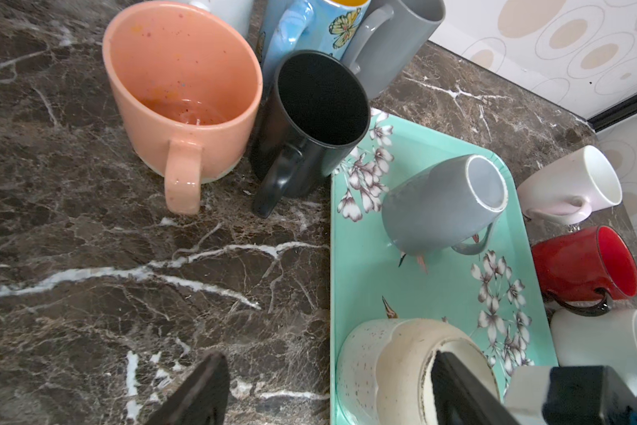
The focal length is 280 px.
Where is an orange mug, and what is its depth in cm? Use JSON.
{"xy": [181, 63], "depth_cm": 21.4}
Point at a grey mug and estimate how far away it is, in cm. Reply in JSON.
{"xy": [452, 200], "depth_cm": 24.0}
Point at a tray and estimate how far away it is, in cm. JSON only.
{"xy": [399, 148], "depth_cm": 36.2}
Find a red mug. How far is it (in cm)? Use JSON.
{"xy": [584, 264], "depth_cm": 34.6}
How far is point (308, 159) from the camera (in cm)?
20.9
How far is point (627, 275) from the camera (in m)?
0.367
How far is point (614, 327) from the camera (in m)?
0.319
